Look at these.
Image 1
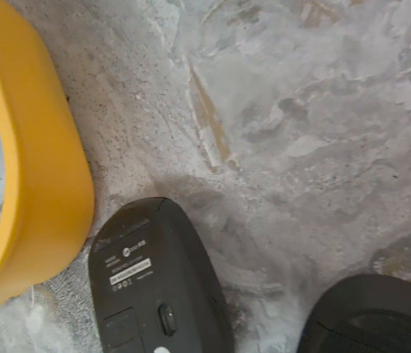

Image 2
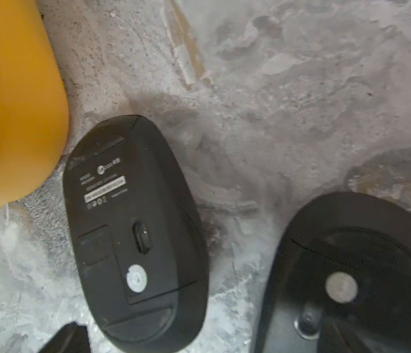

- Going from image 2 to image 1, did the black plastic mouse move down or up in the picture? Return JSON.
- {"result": "down"}
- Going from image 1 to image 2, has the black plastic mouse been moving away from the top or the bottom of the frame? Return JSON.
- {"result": "the bottom"}
